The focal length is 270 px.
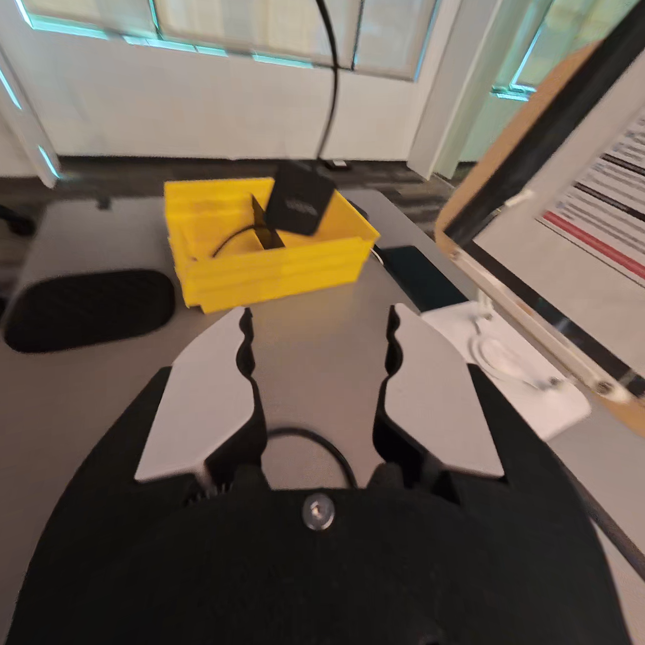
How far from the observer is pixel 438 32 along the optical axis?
2463 millimetres

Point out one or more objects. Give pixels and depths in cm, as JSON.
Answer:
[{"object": "grey table", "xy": [87, 401], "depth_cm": 29.8}, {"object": "bin", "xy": [272, 275], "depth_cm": 39.4}]

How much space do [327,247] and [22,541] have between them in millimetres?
419

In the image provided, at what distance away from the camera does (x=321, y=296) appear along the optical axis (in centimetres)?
46.2

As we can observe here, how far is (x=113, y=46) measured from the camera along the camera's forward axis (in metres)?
1.785

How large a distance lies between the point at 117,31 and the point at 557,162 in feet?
9.186

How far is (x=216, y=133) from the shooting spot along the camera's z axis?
7.678ft

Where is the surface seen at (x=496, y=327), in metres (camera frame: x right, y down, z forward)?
(0.297, 0.008, 0.462)

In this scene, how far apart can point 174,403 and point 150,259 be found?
476 mm

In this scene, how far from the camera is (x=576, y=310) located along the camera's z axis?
0.258m

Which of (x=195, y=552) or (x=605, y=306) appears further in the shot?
(x=605, y=306)

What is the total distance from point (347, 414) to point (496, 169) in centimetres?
34.4

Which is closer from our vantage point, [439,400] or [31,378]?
[439,400]

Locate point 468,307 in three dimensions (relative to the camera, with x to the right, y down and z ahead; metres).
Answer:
(0.265, -0.028, 0.492)

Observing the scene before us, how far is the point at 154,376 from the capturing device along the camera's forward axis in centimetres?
8.6

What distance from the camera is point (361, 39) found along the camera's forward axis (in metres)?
2.322

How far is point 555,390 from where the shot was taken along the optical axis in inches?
15.09

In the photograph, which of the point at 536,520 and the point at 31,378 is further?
the point at 31,378
